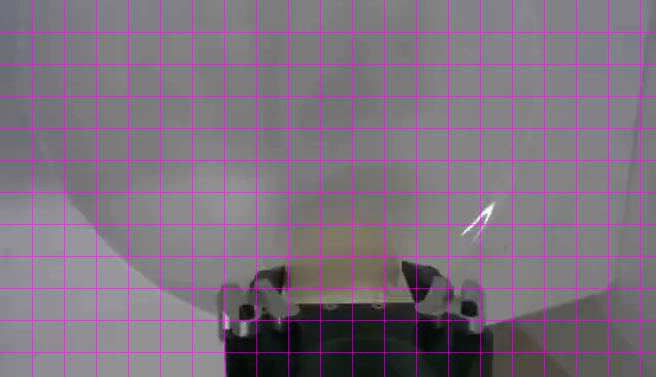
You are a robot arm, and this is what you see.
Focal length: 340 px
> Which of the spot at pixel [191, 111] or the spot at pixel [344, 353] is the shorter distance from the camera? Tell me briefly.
The spot at pixel [344, 353] is nearer the lens.
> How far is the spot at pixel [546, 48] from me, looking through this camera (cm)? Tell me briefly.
26 centimetres, roughly.
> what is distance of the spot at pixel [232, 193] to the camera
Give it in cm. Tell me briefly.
About 21 centimetres.
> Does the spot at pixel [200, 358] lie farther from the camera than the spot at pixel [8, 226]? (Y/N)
Y
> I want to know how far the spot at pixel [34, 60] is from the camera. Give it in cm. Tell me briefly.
Approximately 17 centimetres.
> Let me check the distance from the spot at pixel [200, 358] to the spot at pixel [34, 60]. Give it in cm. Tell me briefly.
~20 centimetres
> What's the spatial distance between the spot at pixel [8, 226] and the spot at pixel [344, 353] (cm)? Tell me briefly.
I'd say 20 centimetres.
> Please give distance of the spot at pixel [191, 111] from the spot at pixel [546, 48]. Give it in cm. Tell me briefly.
27 centimetres
